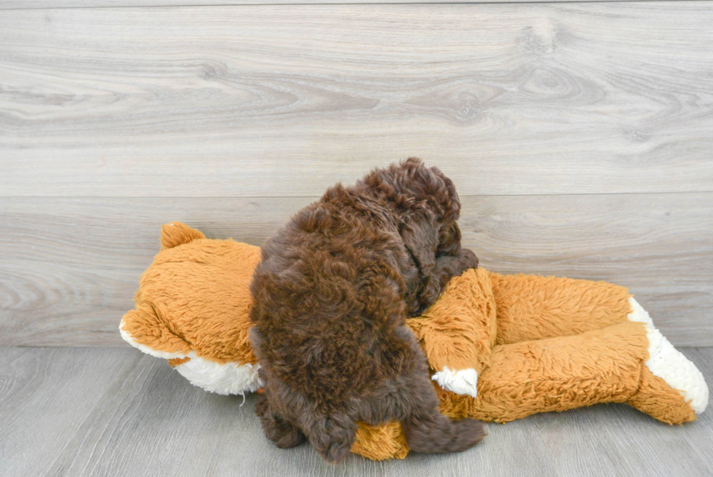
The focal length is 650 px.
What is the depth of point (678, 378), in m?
0.631
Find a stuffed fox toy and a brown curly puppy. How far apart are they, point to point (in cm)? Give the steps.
Stuffed fox toy: at (455, 336), depth ≈ 61.1 cm
Brown curly puppy: at (357, 313), depth ≈ 55.5 cm
Gap across the image ≈ 9.7 cm
Depth gap = 61.1 − 55.5 = 5.6 cm
Distance = √(gap across the image² + depth gap²) = √(9.7² + 5.6²) = 11.2 cm
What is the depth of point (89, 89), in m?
0.719
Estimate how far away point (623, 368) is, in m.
0.633
